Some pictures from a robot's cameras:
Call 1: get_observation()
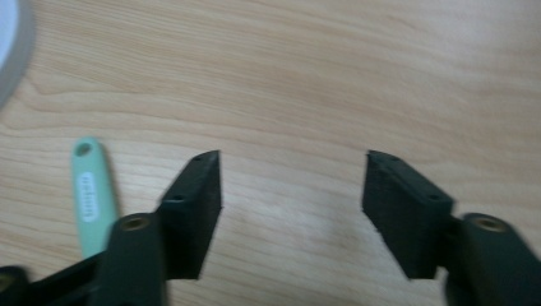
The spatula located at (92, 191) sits thirteen centimetres from the camera.
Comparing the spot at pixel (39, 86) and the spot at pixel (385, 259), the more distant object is the spot at pixel (39, 86).
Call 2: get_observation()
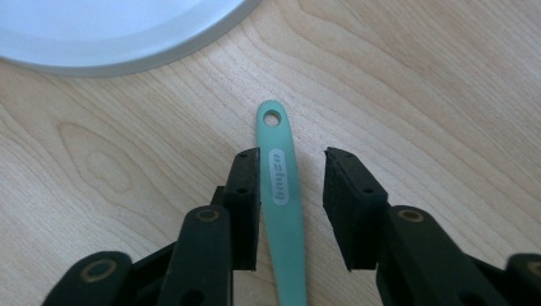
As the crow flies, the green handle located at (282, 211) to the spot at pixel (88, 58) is eleven centimetres.
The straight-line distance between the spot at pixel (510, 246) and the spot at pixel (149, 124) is eighteen centimetres.
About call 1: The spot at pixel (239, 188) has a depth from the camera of thirteen centimetres.
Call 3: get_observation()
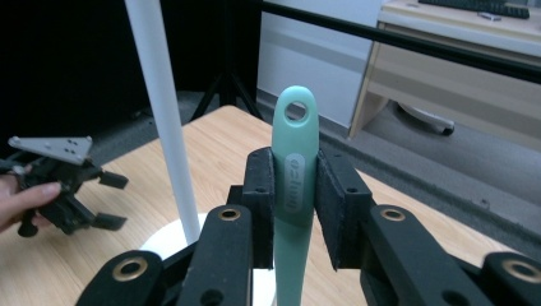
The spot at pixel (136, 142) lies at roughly one hundred fifty-six centimetres from the camera.
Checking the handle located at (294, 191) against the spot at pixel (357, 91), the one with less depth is the handle located at (294, 191).
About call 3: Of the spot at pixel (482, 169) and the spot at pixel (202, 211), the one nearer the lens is the spot at pixel (202, 211).
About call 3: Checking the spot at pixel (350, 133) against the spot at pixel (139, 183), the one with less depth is the spot at pixel (139, 183).
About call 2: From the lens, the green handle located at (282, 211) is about twelve centimetres away.
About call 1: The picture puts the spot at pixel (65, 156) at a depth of fourteen centimetres.
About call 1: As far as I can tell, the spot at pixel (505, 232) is six centimetres from the camera.
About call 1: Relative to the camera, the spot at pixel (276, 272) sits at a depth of twelve centimetres.
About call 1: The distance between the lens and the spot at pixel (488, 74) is sixteen centimetres.
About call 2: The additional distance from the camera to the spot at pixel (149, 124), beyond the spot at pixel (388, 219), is six centimetres.
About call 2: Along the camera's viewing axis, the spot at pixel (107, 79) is thirteen centimetres out.
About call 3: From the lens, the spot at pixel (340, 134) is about one hundred sixty-nine centimetres away.
